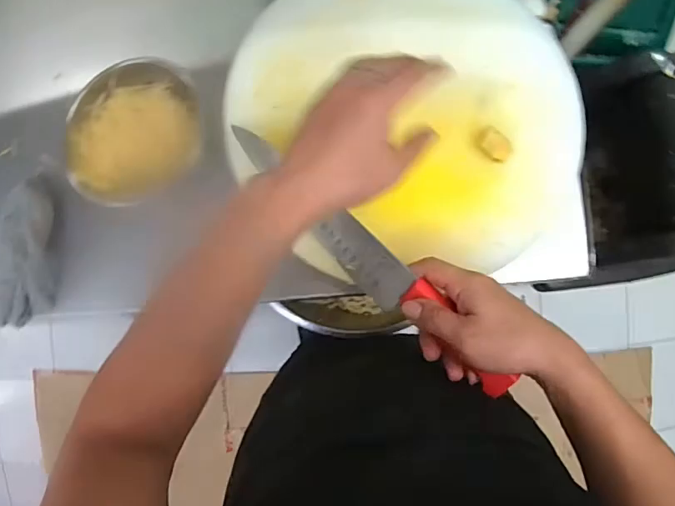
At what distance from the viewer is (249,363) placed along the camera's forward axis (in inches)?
53.50

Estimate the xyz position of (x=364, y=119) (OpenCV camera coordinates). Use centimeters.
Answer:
(1.9, -9.5, 35.7)

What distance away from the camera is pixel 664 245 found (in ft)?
2.11

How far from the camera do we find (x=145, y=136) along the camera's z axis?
0.53 m

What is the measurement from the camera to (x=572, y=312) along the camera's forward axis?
137.0 centimetres

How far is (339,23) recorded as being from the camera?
1.616 ft

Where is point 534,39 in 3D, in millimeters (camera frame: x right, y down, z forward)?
(206, -226, 481)

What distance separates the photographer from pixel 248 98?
1.606 ft

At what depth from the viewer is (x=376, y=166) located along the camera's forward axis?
36.1 centimetres

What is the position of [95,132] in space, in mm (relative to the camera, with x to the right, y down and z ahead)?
(-278, -142, 535)

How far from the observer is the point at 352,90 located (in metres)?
0.37

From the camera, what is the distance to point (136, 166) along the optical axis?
21.21 inches
